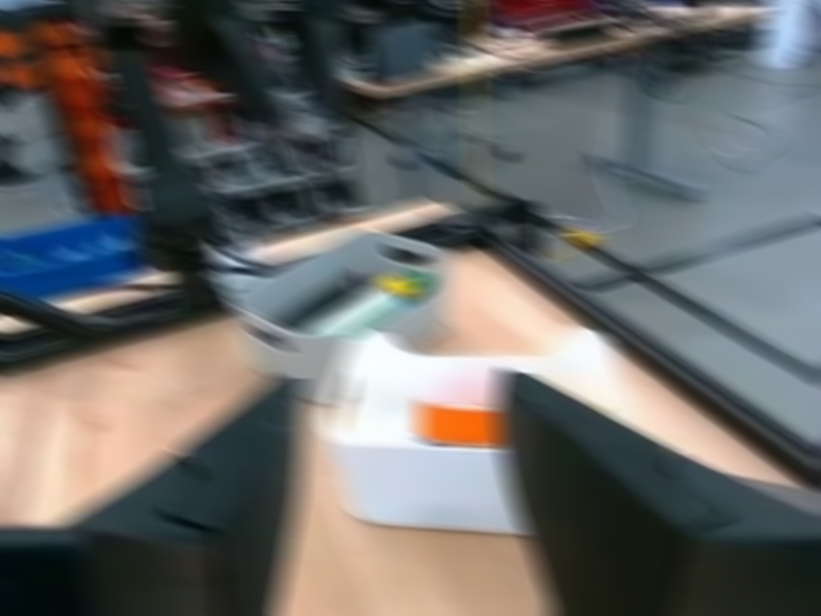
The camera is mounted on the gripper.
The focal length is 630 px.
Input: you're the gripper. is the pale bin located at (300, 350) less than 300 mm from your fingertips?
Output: no
